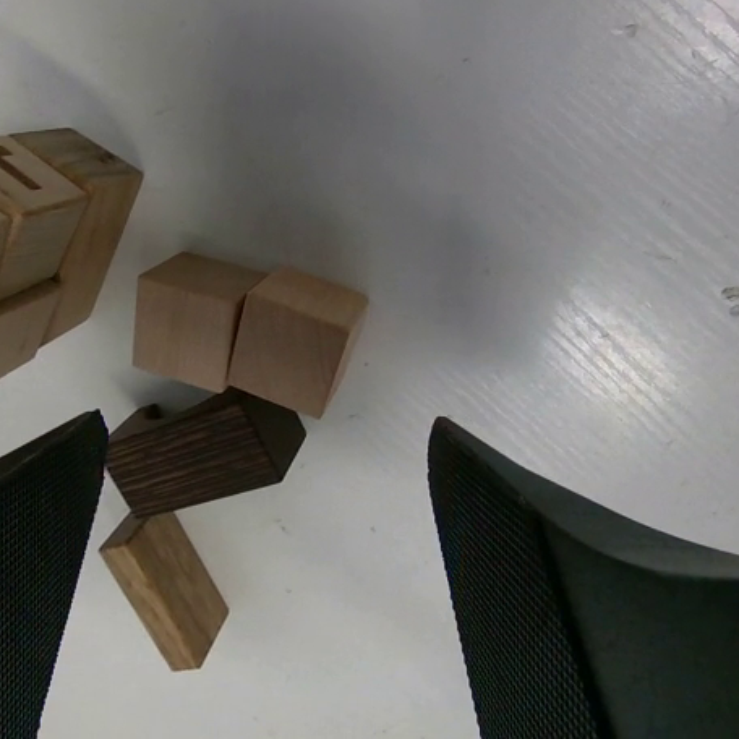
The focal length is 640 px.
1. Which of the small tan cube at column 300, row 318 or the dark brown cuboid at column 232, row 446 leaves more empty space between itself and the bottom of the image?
the small tan cube
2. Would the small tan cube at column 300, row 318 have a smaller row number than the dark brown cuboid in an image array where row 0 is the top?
yes
